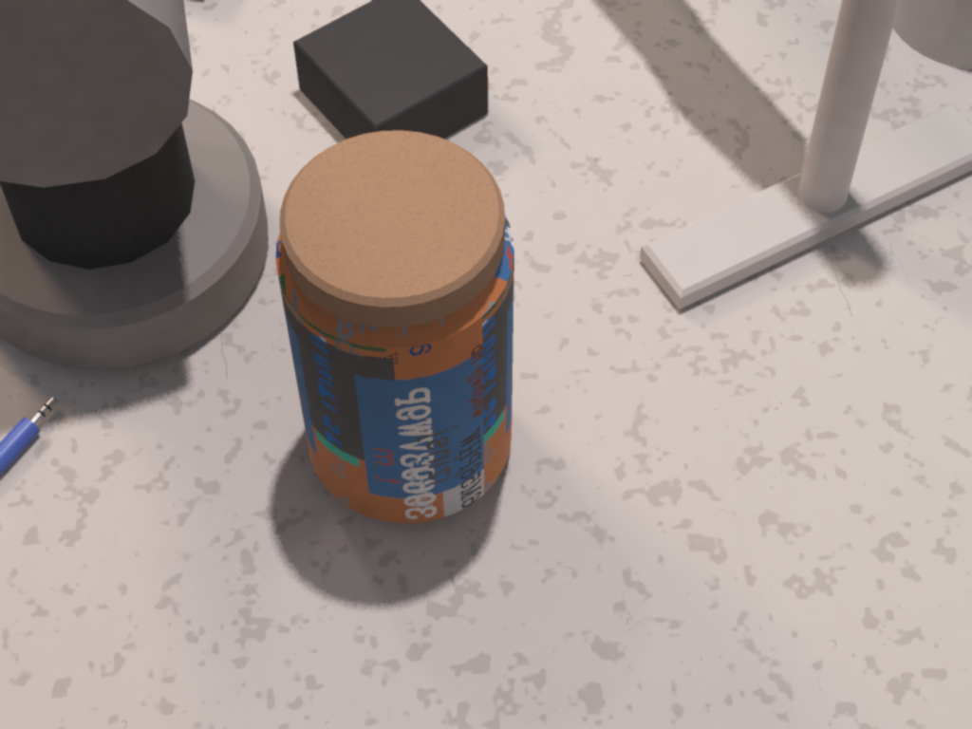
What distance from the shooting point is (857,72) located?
2.093ft

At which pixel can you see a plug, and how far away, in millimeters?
[22,435], 653 millimeters

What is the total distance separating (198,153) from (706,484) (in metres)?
0.245

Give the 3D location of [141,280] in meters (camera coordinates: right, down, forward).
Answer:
(-0.133, -0.033, 0.660)

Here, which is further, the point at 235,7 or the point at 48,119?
the point at 235,7

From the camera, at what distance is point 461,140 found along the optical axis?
746 mm

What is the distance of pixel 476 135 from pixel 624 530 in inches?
8.01

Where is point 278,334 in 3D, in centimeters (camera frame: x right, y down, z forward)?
(-8.4, -1.2, 68.8)

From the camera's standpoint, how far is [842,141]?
2.199ft

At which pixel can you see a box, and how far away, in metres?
[391,71], 0.726 metres

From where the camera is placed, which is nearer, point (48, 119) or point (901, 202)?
point (48, 119)

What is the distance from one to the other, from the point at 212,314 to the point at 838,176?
0.257 metres

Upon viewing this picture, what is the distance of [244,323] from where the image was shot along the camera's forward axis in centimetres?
69.1

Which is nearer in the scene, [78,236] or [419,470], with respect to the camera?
[419,470]

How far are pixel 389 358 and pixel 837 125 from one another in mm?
226

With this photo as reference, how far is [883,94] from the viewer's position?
0.759 metres

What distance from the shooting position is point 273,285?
0.702 metres

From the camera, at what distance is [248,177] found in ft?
2.259

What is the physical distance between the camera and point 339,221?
0.541 metres
